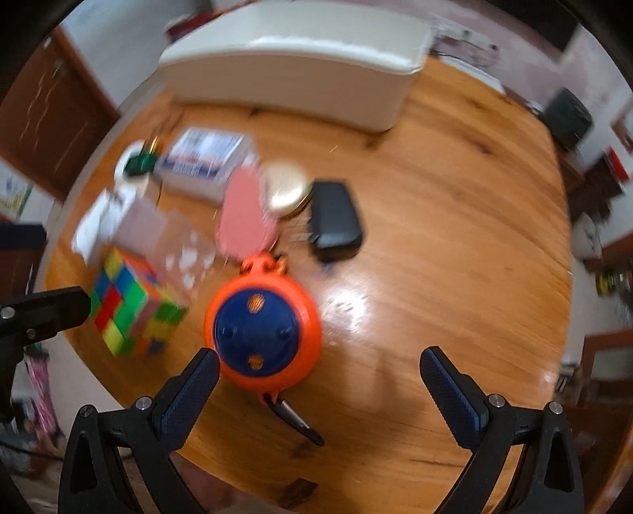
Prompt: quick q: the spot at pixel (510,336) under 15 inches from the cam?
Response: yes

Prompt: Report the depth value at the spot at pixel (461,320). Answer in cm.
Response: 16.3 centimetres

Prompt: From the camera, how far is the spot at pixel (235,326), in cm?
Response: 13.2 centimetres

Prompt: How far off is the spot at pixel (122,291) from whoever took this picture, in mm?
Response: 117 millimetres

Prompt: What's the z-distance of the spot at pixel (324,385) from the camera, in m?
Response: 0.154 metres

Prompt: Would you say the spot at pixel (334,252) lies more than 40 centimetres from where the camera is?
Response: no

